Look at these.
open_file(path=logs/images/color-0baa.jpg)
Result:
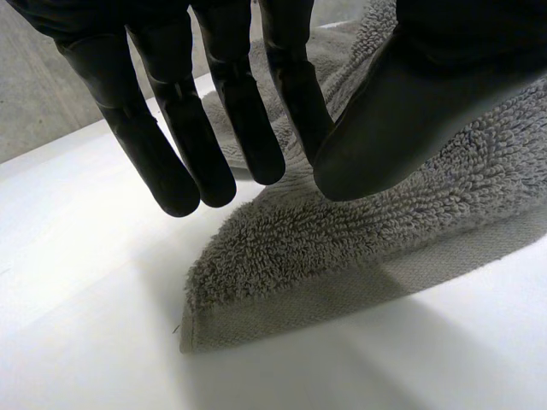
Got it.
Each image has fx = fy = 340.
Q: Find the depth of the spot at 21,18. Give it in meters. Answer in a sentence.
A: The z-distance from the camera to the spot at 21,18 is 0.542 m.
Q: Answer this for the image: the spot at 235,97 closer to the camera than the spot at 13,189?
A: Yes.
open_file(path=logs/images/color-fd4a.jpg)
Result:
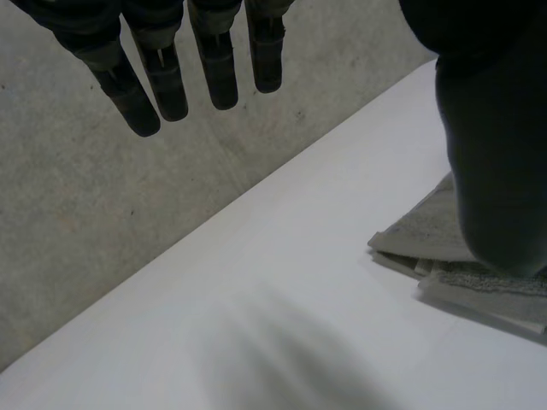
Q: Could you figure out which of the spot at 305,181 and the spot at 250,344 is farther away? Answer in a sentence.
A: In this photo, of the spot at 305,181 and the spot at 250,344, the more distant one is the spot at 305,181.
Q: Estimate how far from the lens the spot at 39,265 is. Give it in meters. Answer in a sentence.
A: The range from the camera to the spot at 39,265 is 0.575 m.
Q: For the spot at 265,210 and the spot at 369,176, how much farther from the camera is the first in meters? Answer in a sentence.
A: Behind the spot at 369,176, at a greater camera distance, sits the spot at 265,210, by 0.091 m.
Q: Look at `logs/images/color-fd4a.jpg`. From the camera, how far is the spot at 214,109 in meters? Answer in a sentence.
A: The estimated depth of the spot at 214,109 from the camera is 0.680 m.
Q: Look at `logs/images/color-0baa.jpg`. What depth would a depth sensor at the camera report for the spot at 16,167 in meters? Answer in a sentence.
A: The spot at 16,167 sits 0.507 m from the camera.
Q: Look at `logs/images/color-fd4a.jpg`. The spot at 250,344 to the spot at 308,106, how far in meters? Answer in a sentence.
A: The segment joining the spot at 250,344 and the spot at 308,106 has a length of 0.600 m.
